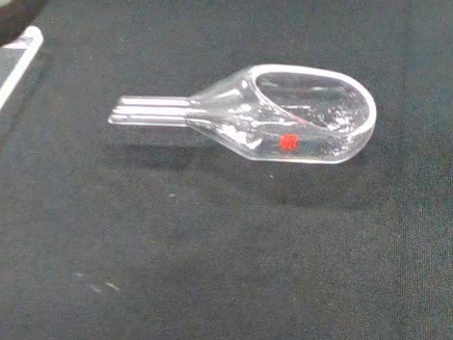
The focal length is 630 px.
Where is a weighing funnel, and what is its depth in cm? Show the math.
Position in the image: (276, 112)
Opposite edges: (117, 102), (376, 120)
Size in pixels = sqrt((376 - 117)**2 + (120 - 102)**2) = 260 px
Real size ~ 11.8 cm
Depth = focal length * real size / size in pixels = 630 * 11.8 / 260 = 28.6 cm
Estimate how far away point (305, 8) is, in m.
0.319
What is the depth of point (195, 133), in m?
0.277
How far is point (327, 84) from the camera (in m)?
0.275
